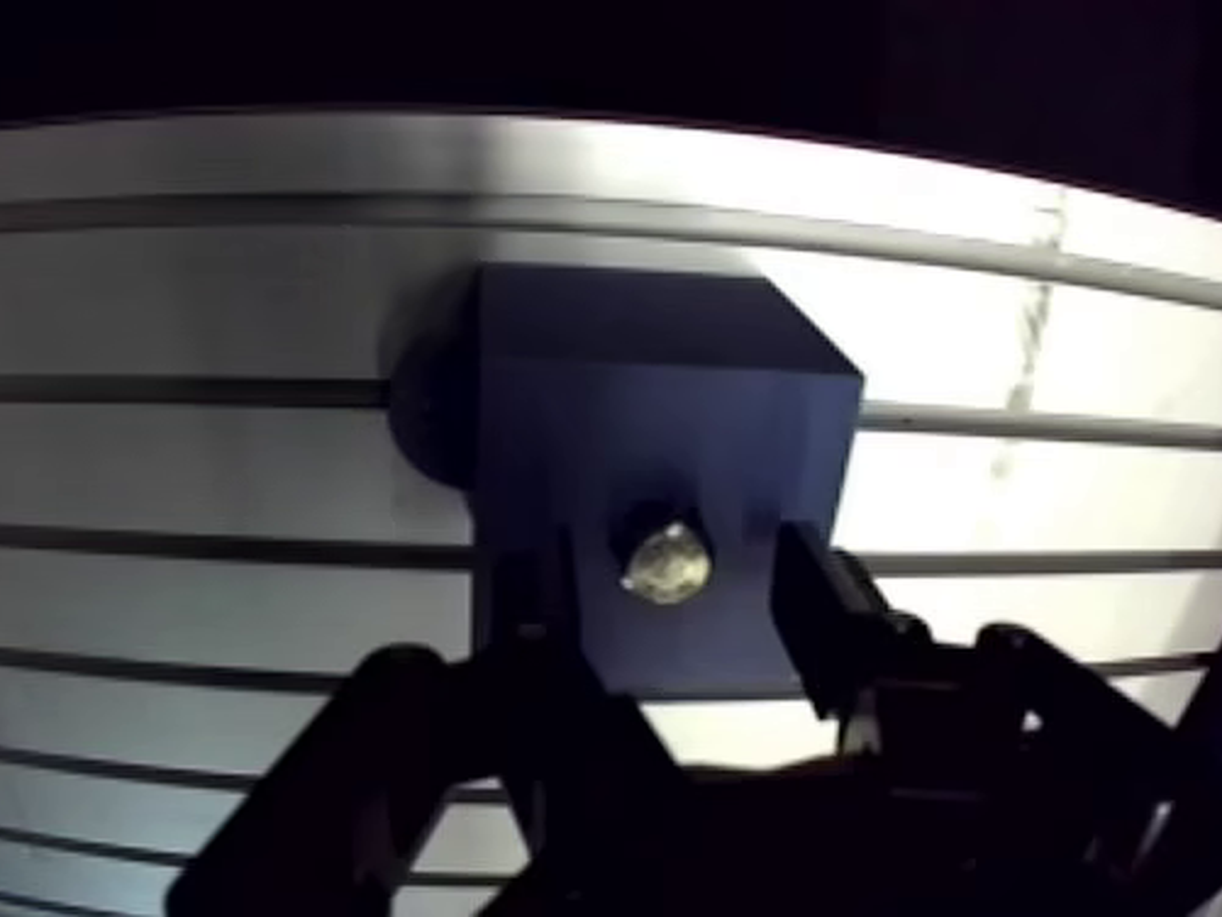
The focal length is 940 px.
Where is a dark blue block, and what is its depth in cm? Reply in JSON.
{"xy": [669, 393], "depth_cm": 17.1}
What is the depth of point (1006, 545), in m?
0.27
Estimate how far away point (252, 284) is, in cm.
23.1
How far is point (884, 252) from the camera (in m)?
0.23
